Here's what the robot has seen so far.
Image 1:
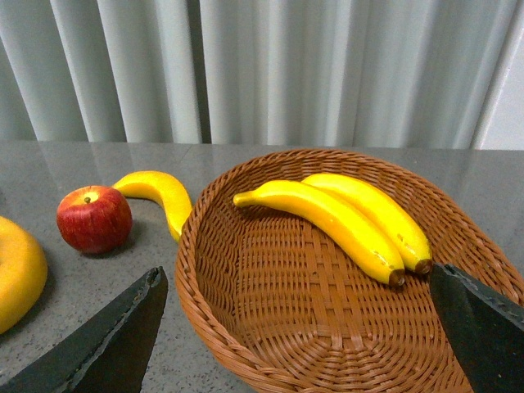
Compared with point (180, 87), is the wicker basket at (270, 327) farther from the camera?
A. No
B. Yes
A
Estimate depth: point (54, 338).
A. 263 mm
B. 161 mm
A
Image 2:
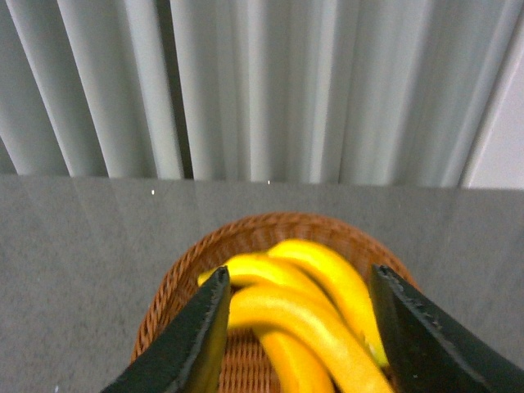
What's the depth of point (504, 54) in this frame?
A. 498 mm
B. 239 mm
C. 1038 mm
A
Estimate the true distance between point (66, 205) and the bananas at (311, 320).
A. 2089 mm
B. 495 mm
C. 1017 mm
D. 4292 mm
B
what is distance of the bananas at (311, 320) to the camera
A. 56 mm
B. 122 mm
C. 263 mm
C
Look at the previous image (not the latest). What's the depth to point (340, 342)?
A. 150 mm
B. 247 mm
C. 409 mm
B
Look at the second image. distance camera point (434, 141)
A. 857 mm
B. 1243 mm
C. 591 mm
C
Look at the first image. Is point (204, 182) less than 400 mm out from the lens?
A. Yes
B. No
B
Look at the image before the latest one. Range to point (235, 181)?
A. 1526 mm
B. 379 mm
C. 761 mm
B
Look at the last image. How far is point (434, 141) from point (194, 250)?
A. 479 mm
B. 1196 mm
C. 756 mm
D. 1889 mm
A
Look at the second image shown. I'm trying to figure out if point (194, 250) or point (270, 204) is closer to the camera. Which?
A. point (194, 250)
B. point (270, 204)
A
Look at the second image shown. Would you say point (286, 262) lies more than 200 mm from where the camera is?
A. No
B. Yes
B
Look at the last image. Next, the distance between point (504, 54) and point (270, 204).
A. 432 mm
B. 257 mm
A
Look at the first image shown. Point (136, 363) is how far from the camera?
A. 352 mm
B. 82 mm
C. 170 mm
B
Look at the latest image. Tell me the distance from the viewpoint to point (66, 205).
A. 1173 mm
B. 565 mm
B
